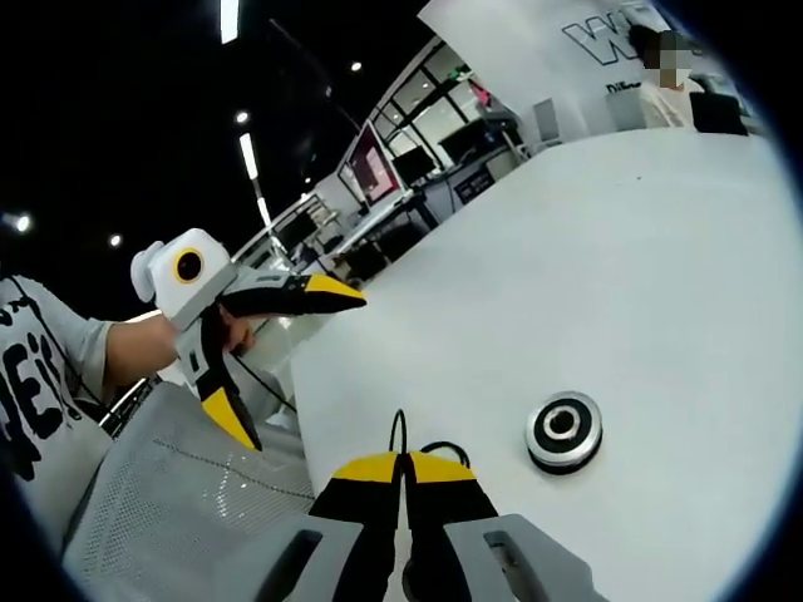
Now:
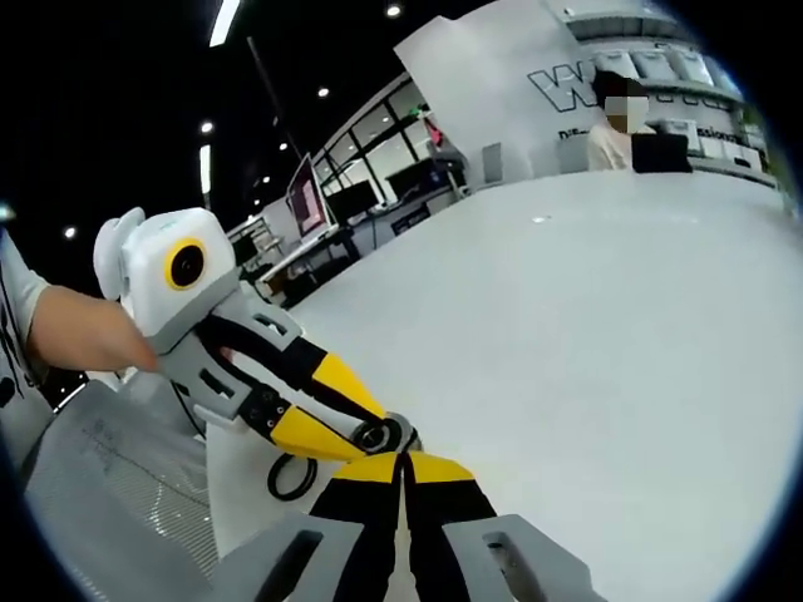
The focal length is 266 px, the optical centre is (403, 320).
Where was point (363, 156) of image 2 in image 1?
[410, 123]
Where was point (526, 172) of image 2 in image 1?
[581, 129]
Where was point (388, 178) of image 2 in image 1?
[440, 143]
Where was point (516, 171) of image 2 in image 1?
[571, 127]
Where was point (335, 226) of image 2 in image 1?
[409, 191]
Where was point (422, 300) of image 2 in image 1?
[537, 265]
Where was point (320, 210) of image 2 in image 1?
[390, 176]
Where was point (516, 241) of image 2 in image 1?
[613, 202]
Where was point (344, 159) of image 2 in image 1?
[391, 128]
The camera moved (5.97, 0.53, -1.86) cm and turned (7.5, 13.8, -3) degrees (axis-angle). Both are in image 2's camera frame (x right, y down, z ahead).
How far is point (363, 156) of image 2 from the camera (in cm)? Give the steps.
Match in image 1: (410, 123)
Lens distortion: too large to triangulate
Depth by eye ≈ 363.2 cm
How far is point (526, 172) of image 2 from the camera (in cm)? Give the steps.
Match in image 1: (581, 129)
Lens distortion: too large to triangulate
Depth by eye ≈ 183.6 cm
